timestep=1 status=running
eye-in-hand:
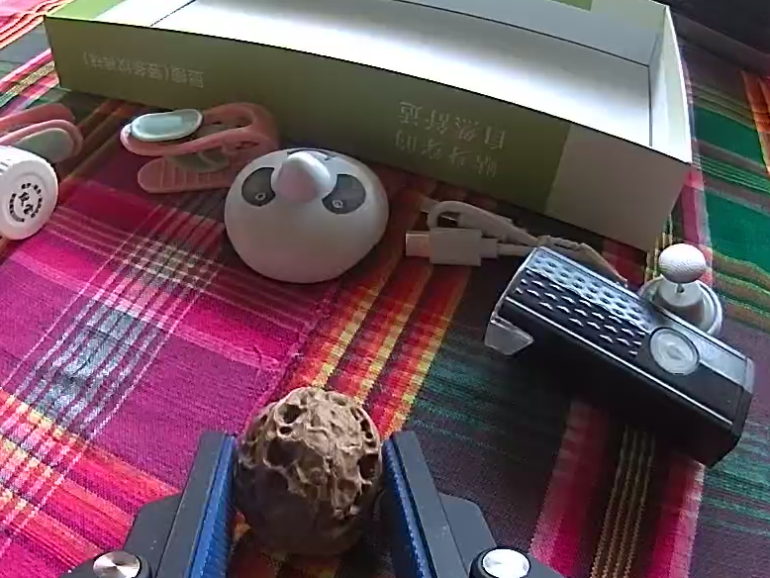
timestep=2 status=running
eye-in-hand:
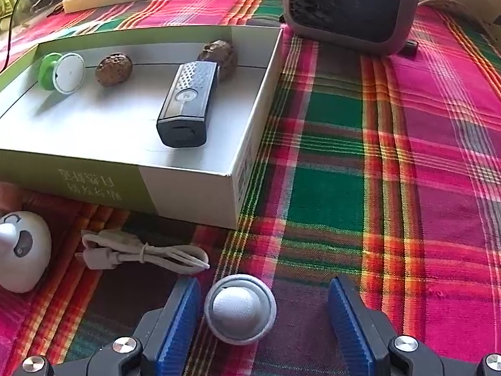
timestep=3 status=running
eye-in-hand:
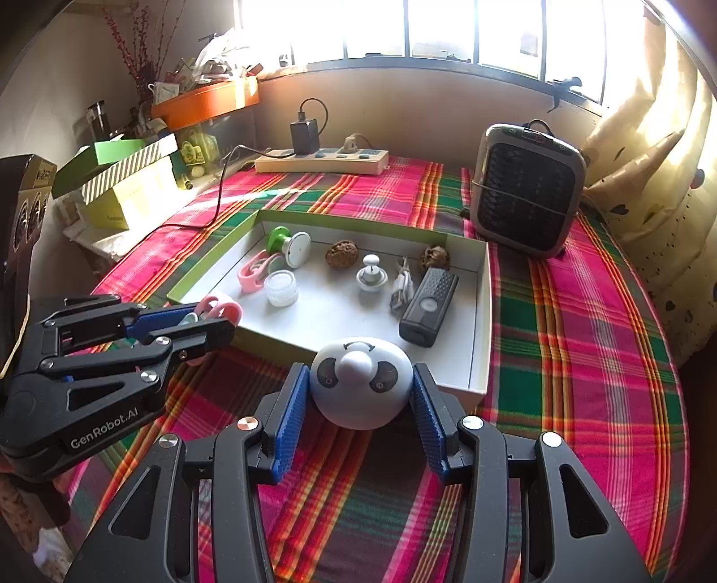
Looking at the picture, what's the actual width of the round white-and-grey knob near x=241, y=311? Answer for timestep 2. I'd put it at 2.5 cm.
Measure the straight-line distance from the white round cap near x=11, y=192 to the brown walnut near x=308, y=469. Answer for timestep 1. roughly 12.6 cm
